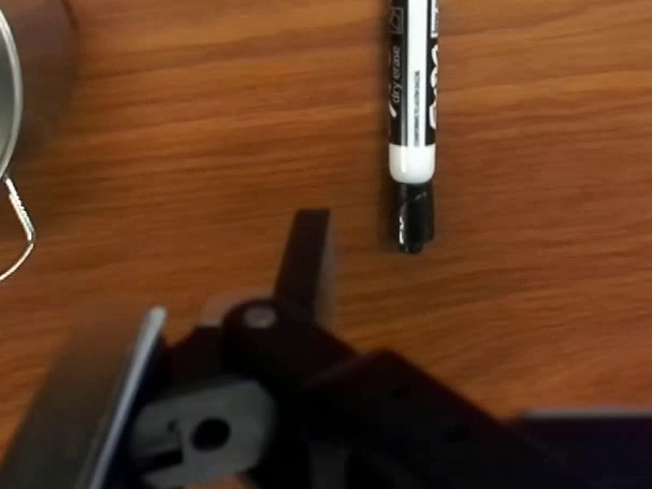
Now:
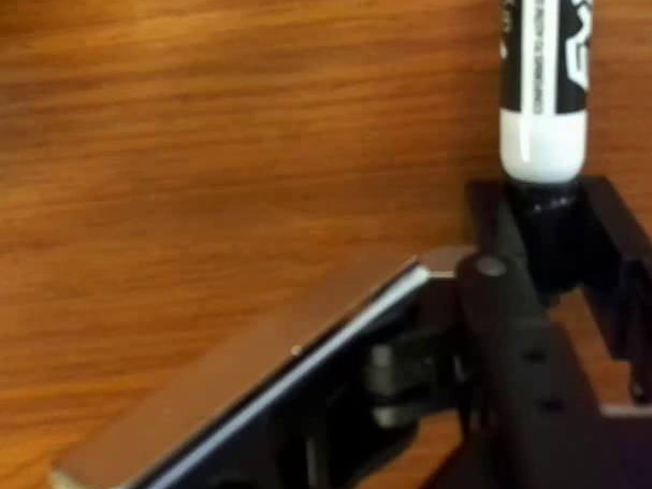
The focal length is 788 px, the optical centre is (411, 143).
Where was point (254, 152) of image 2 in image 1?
[230, 202]
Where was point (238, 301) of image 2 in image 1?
[217, 295]
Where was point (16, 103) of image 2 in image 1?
[77, 175]
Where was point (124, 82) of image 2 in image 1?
[149, 161]
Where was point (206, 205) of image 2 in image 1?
[198, 235]
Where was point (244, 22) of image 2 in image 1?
[226, 124]
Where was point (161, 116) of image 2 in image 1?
[172, 181]
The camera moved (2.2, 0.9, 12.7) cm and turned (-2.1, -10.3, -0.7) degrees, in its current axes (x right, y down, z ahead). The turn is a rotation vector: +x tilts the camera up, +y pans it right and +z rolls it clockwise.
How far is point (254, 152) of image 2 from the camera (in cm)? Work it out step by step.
Match in image 1: (230, 202)
Lens distortion: small
Corrected for the turn = (230, 202) rotated by (2.1, 10.3, 0.7) degrees = (374, 171)
Shift in x = 374 − 254 = 120 px
Pixels from centre = 374 − 411 = -37 px
Depth = (focal length × move right − pixels from centre × move ahead) ÷ shift = (788 × 2.2 − (-37) × 12.7) ÷ 120 = (1733.6 − (-469.9)) ÷ 120 = 2203.5 ÷ 120 = 18.4 cm
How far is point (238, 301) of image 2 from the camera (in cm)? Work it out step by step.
Match in image 1: (217, 295)
Lens distortion: small
Corrected for the turn = (217, 295) rotated by (2.1, 10.3, 0.7) degrees = (362, 260)
Shift in x = 362 − 238 = 124 px
Pixels from centre = 362 − 411 = -49 px
Depth = (focal length × move right − pixels from centre × move ahead) ÷ shift = (788 × 2.2 − (-49) × 12.7) ÷ 124 = (1733.6 − (-622.3)) ÷ 124 = 2355.9 ÷ 124 = 19.0 cm
